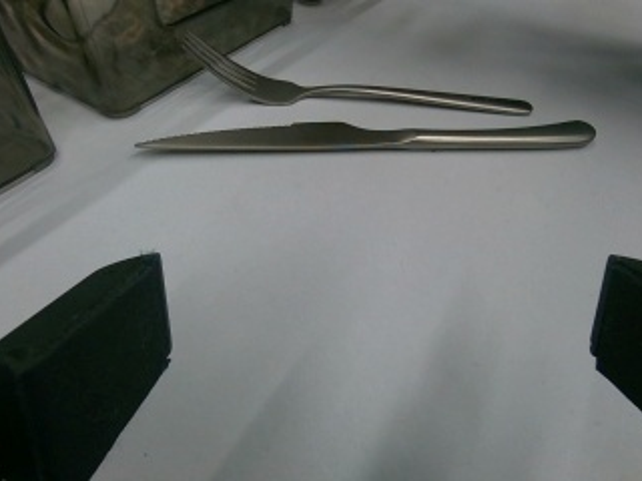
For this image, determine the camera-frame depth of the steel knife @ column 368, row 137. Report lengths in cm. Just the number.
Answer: 21.5
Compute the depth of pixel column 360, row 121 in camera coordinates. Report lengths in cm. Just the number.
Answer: 23.0
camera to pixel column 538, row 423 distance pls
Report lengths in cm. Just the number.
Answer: 13.8
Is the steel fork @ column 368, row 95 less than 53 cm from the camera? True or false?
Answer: True
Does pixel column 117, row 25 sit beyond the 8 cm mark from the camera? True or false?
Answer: True
